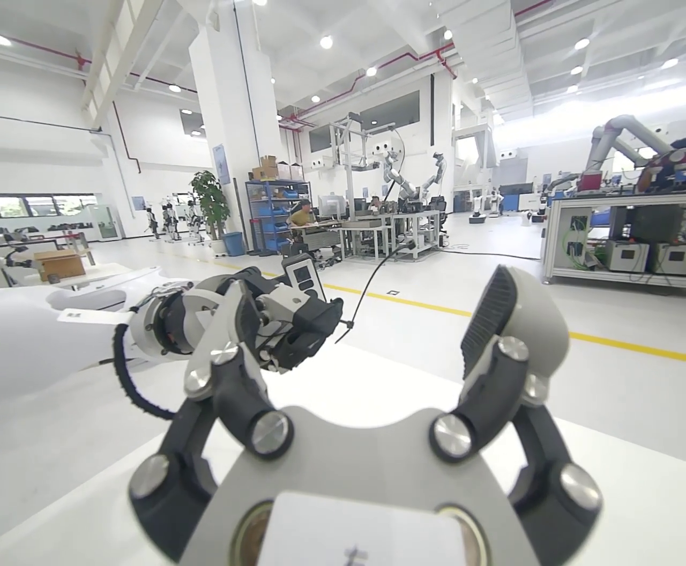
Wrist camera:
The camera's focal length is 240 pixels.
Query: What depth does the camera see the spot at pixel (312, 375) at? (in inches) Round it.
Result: 21 inches
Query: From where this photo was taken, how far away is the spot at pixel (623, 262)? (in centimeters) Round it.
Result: 231 centimeters
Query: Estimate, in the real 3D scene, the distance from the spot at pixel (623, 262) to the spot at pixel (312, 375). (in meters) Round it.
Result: 3.18 meters
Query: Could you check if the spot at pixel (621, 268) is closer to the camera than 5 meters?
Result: yes
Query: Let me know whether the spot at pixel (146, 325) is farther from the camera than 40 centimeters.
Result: no
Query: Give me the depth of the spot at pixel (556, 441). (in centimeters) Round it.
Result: 6 centimeters
